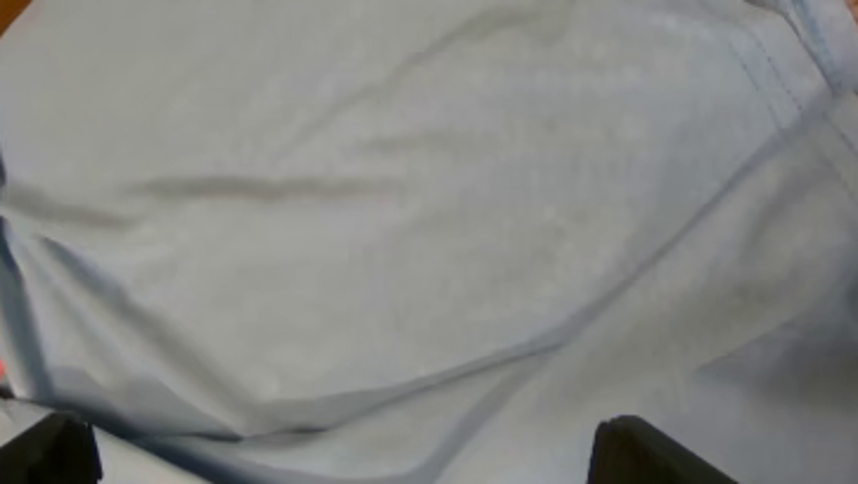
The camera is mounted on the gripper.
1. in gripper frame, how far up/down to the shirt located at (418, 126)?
Down by 29 mm.
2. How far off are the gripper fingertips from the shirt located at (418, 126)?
191 mm.
